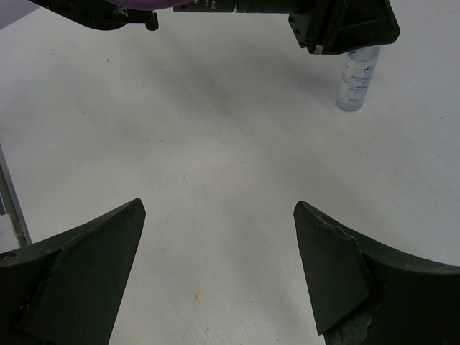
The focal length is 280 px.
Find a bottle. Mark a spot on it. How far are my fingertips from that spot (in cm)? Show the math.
Where the fingertips would meet: pixel (218, 208), depth ≈ 14.9 cm
Bottle: pixel (361, 60), depth ≈ 28.2 cm
Forward = object depth - fingertip depth = 28.2 - 14.9 = 13.3 cm
Right of the fingertips ≈ 14.0 cm
Down from the fingertips ≈ -13.4 cm
Distance = √(forward² + right² + down²) = √(13.3² + 14.0² + (-13.4)²) = 23.5 cm
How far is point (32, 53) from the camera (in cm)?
50.6
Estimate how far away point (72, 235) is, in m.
0.09
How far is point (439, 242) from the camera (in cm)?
27.3
